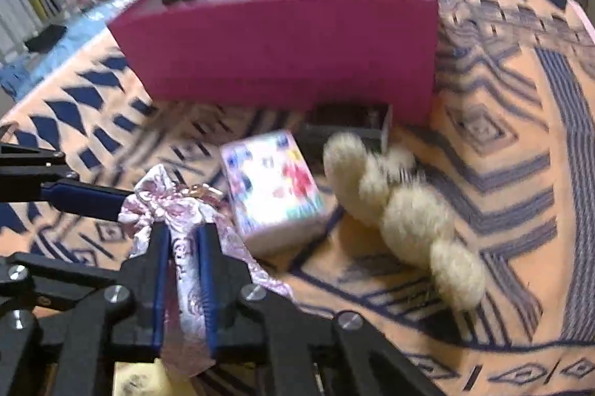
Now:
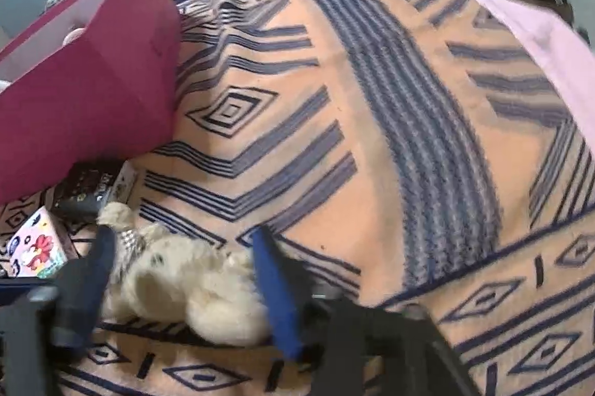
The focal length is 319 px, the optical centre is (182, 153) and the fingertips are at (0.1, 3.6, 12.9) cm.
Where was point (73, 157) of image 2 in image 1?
[318, 93]
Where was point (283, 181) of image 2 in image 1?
[514, 216]
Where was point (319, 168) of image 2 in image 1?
[536, 219]
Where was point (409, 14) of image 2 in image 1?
out of view
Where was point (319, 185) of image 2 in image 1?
[534, 233]
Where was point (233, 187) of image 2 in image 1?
[482, 203]
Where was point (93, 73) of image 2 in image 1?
[408, 30]
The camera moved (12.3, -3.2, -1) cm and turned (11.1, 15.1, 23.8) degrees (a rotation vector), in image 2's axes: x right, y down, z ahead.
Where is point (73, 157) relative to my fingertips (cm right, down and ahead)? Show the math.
In image 1: (318, 93)
Lens distortion: too large to triangulate
Depth ≈ 25.8 cm
Right of the camera ≈ -9.2 cm
Down from the camera ≈ 0.3 cm
Offset = (right, down, depth) - fingertips = (-9.2, 0.3, 25.8) - (0.1, 3.6, 12.9) = (-9.3, -3.3, 12.9) cm
Would closing now pinch that exact spot? no
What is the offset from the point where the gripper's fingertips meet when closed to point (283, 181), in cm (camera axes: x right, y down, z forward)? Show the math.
In image 1: (514, 216)
Lens distortion: too large to triangulate
Depth ≈ 17.2 cm
Right of the camera ≈ 5.7 cm
Down from the camera ≈ 1.6 cm
Offset = (right, down, depth) - fingertips = (5.7, 1.6, 17.2) - (0.1, 3.6, 12.9) = (5.6, -2.0, 4.3) cm
Would closing now pinch that exact spot? no
